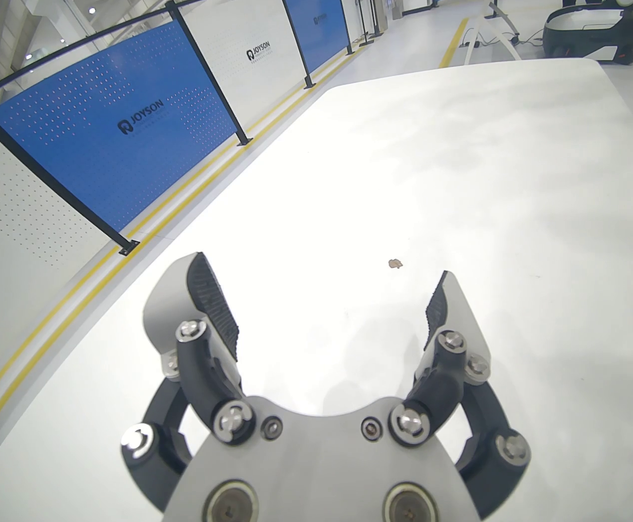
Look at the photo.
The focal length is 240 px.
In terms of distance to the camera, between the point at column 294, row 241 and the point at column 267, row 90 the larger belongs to the point at column 267, row 90.
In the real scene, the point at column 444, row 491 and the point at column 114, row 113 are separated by 2222 mm, point to point.
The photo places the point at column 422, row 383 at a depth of 71 mm.
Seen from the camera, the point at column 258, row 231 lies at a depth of 333 mm.
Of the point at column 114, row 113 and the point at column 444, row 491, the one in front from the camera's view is the point at column 444, row 491.
